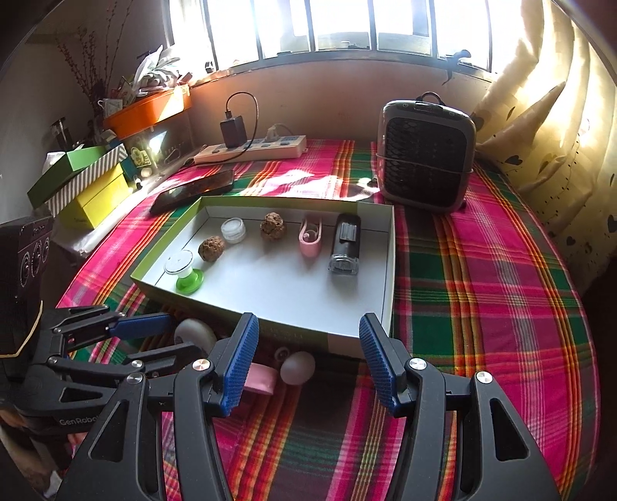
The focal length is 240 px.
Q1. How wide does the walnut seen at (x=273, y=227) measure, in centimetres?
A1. 2.6 centimetres

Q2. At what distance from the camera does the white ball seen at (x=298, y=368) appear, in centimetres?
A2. 14.1 centimetres

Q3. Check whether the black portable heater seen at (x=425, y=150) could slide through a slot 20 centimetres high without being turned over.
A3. yes

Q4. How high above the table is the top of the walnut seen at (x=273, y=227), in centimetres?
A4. 3.1 centimetres

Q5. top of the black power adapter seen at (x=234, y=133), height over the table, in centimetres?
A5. 8.8 centimetres

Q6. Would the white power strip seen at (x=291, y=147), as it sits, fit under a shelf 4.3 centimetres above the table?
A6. yes

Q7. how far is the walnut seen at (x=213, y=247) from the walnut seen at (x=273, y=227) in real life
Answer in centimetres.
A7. 6.6 centimetres

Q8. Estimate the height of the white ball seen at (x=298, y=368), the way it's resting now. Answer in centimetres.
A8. 2.4 centimetres

